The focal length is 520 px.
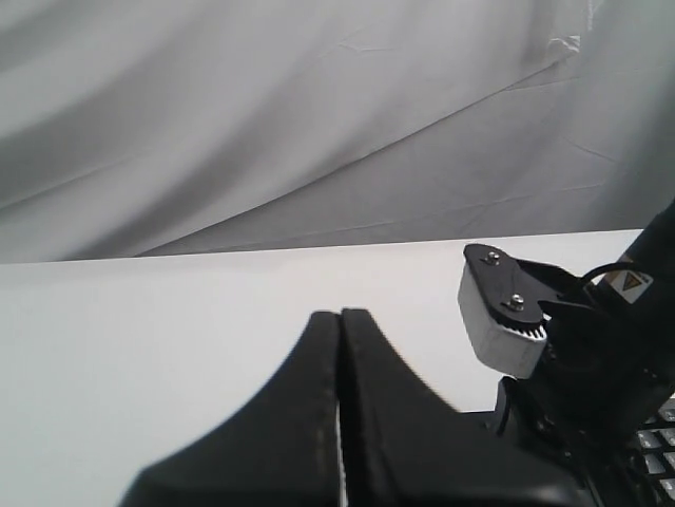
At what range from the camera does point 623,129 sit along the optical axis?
2.305 feet

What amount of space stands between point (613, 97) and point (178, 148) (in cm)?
58.3

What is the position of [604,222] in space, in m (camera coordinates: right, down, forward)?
(0.397, -0.011, 0.771)

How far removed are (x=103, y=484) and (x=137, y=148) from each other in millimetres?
527

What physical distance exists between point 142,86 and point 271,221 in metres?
0.250

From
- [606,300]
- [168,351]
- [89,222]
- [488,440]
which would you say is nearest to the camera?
[488,440]

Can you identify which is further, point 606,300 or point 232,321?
point 232,321

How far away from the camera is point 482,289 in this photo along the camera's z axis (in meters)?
0.172

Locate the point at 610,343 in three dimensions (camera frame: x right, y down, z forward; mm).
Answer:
(98, 41, 187)

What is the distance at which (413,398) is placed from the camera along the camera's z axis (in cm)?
7.8

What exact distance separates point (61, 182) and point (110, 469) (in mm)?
561

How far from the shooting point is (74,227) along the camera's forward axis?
0.769 m

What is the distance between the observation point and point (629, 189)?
74.5 cm

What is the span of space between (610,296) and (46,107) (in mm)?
715

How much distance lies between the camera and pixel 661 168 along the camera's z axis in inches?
28.65

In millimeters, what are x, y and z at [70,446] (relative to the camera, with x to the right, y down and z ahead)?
(-154, 125, 304)

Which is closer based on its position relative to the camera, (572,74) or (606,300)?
(606,300)

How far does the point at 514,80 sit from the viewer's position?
66.8cm

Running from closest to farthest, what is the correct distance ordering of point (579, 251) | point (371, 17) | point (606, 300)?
point (606, 300) < point (579, 251) < point (371, 17)

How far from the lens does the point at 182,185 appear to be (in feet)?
2.443

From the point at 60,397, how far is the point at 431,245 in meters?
0.303

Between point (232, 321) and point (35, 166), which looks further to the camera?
point (35, 166)

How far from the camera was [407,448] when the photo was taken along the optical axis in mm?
62
